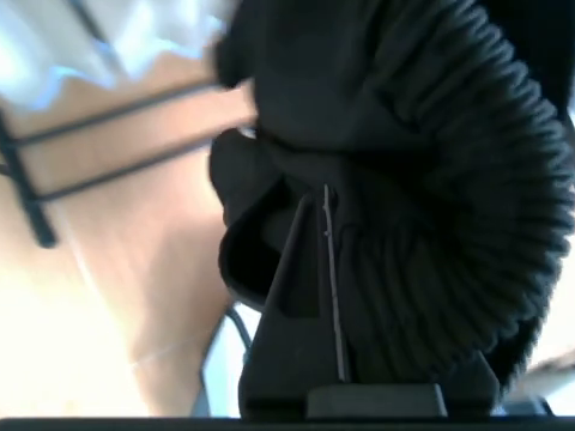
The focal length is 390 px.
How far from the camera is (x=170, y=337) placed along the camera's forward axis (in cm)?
113.9

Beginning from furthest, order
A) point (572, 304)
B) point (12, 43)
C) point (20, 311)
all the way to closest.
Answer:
point (572, 304), point (20, 311), point (12, 43)

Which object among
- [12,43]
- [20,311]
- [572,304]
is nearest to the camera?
[12,43]

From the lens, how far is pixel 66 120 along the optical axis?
113.9 cm

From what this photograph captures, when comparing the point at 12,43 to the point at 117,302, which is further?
the point at 117,302

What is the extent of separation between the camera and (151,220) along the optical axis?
45.57 inches

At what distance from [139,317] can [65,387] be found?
24.8 cm

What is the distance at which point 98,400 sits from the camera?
1.08m

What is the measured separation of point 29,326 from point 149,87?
28.87 inches

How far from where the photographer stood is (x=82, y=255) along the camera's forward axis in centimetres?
111.5

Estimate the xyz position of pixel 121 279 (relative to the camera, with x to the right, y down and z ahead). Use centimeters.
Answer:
(-46.3, 18.0, 112.8)

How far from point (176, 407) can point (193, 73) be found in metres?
0.98

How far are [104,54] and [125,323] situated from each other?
71.8 centimetres

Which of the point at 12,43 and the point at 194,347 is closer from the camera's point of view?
the point at 12,43

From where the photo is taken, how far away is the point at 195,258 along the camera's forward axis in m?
1.17

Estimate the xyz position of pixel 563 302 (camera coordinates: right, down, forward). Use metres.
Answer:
(1.037, 0.327, 1.395)

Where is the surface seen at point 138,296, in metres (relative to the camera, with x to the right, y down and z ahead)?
(-0.418, 0.228, 1.133)

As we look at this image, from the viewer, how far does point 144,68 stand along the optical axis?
47.06 inches

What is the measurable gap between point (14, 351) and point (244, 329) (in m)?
0.64

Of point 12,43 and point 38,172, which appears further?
point 38,172

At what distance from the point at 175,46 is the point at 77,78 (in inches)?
11.43

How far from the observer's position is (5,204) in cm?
109.7

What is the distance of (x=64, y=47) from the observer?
0.97 m
